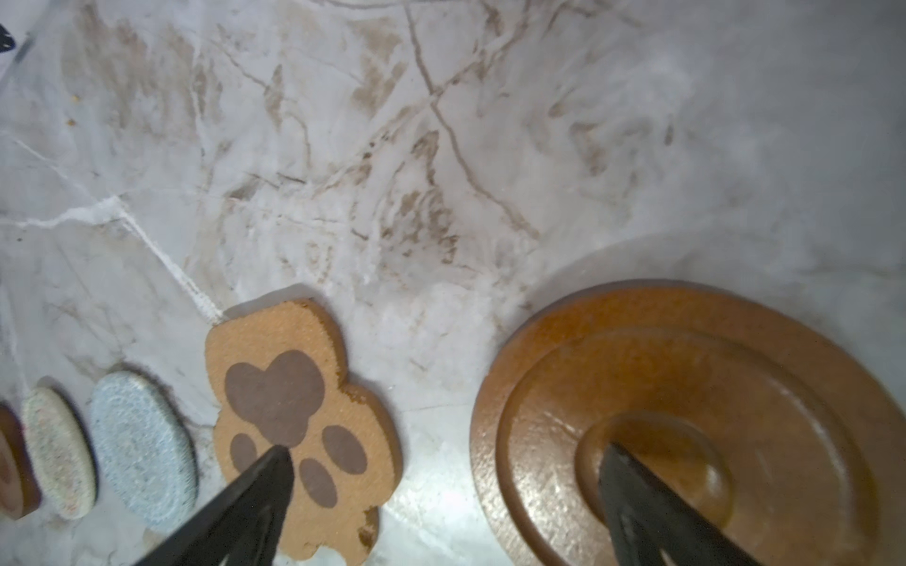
* **sideways move to the paw coaster at (275, 354):** left 78 millimetres
* **sideways move to the light-blue coaster at (143, 446):** left 196 millimetres
* **end effector advance needed to reach the paw coaster at (275, 354):** 57 millimetres
